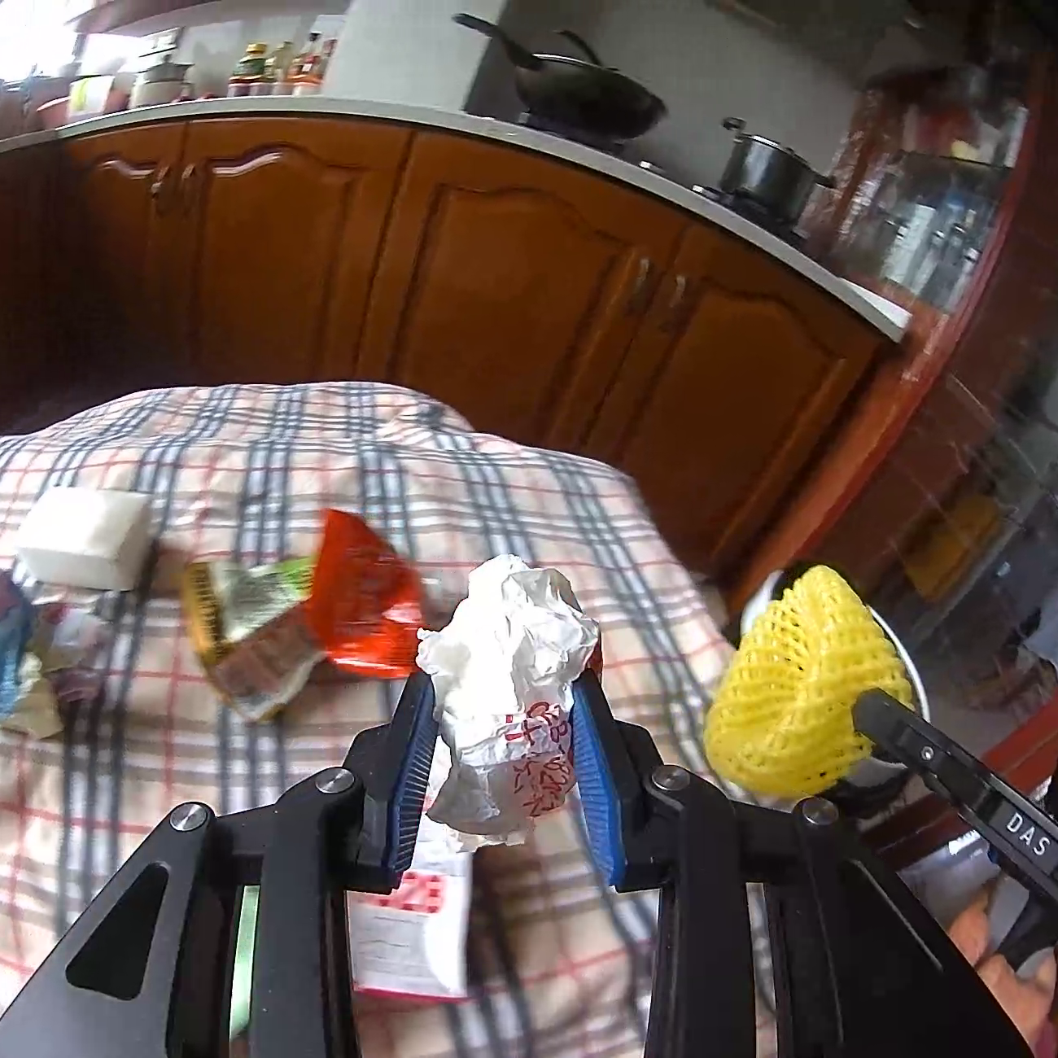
> I want to know how far the white box near <80, 538> is from the camera. In mm, please.
205 millimetres
> Of the red snack wrapper near <365, 596> and the white wrapper near <505, 662>, which lies nearer to the camera?
the white wrapper
> Looking at the red snack wrapper near <365, 596>, how wide is it? In mm, please.
49 millimetres
